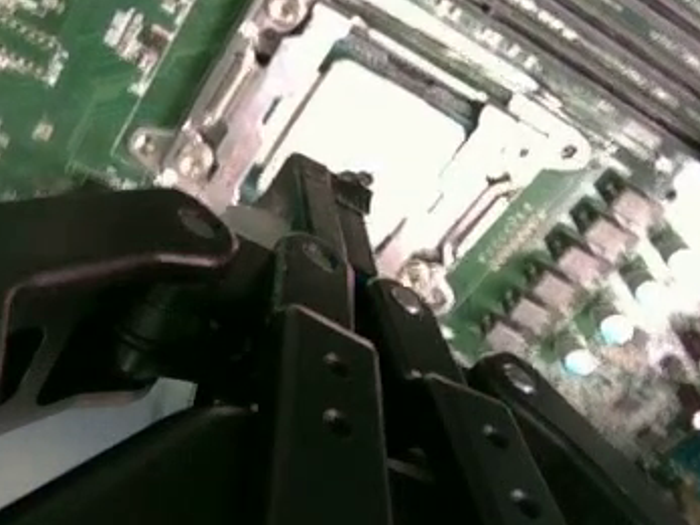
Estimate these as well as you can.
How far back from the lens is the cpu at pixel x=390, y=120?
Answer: ~7.8 inches
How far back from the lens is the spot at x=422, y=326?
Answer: ~4.9 inches
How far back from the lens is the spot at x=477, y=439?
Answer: ~3.7 inches
